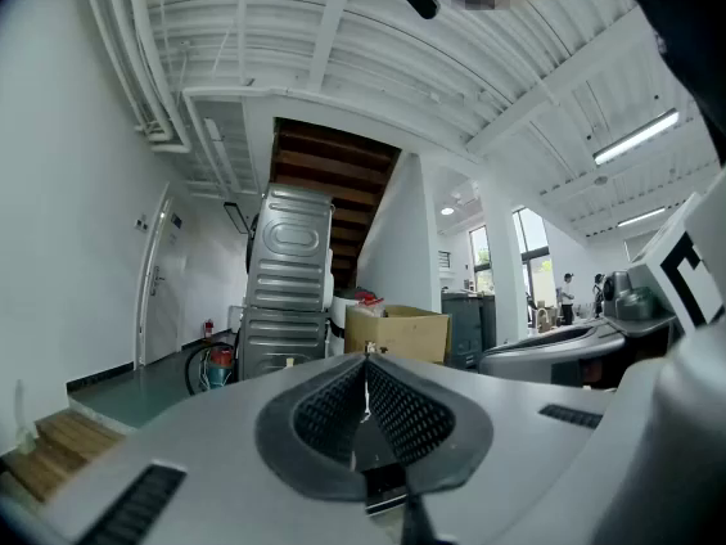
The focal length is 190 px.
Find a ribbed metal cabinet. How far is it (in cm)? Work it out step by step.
Pixel: (283, 288)
Edge pixels: (253, 244), (326, 251)
Apparent size = sqrt((326 - 253)^2 + (251 - 244)^2) = 73 px
True size ≈ 46.4 cm
Depth = focal length * true size / apparent size = 190 * 46.4 / 73 = 120.8 cm
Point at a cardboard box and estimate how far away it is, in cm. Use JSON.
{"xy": [397, 332], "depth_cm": 102.6}
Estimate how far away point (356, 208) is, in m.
2.386
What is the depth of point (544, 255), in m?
3.981
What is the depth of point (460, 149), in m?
1.730
